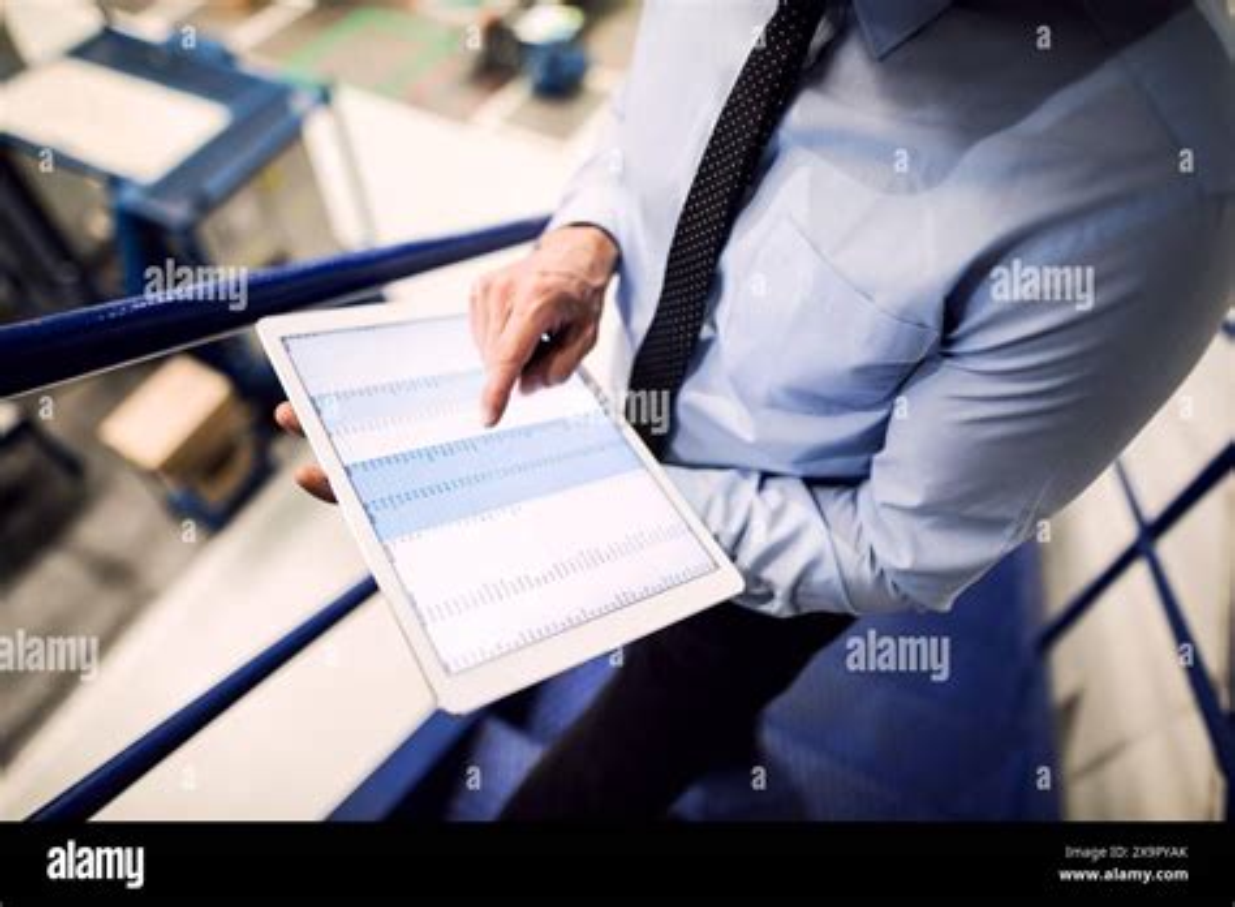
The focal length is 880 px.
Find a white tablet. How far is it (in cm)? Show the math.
Pixel: (488, 504)
Endpoints: (264, 321), (655, 629)
Size in the image = √((655 - 264)² + (629 - 321)²) = 498 px
Real size ≈ 32.5 cm
Distance from the camera = focal length × real size / size in the image = 880 × 32.5 / 498 = 57.4 cm
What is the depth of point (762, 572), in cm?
65.4
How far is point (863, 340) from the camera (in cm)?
55.5
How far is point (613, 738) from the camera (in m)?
0.81
